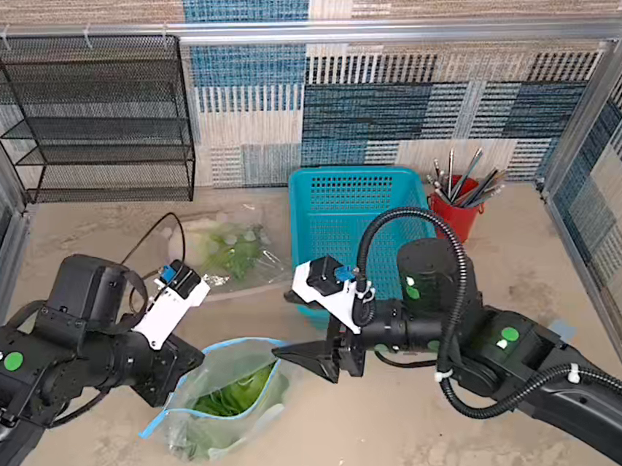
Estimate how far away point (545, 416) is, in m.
0.497
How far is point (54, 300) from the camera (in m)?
0.505
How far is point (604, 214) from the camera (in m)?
1.078
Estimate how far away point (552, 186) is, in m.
1.244
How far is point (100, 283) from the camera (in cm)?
51.6
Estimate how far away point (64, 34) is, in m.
0.927
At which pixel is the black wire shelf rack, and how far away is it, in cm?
(70, 114), 110.9 cm
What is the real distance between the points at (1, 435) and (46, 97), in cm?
81.7
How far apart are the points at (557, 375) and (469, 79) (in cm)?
73.4
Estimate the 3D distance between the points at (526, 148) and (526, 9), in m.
0.336
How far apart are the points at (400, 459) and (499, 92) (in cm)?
72.4
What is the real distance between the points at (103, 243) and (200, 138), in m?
0.298
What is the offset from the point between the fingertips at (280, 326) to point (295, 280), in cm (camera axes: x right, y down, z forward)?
1.3, -6.1, -8.9
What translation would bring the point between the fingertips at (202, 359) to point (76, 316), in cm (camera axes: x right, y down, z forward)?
-9.2, -7.8, -18.4
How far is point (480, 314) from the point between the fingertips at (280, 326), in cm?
22.8
